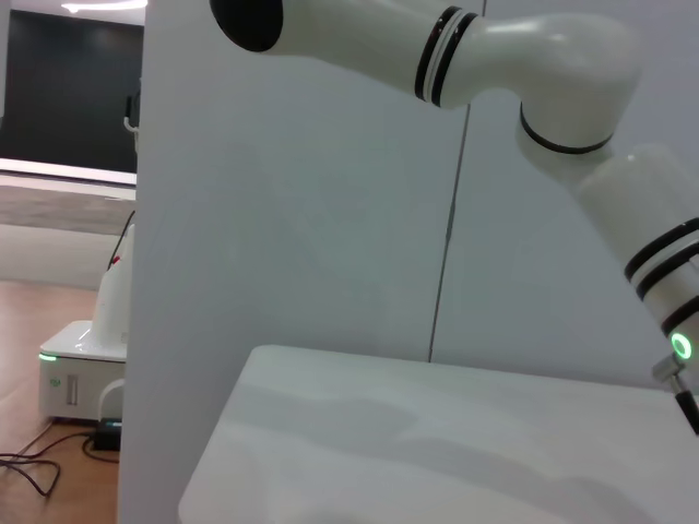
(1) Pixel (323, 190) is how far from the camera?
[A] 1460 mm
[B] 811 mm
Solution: [B] 811 mm
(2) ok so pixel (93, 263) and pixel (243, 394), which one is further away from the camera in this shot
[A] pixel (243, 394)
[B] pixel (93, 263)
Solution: [B] pixel (93, 263)
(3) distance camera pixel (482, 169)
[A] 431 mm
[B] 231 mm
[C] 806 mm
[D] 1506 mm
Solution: [C] 806 mm
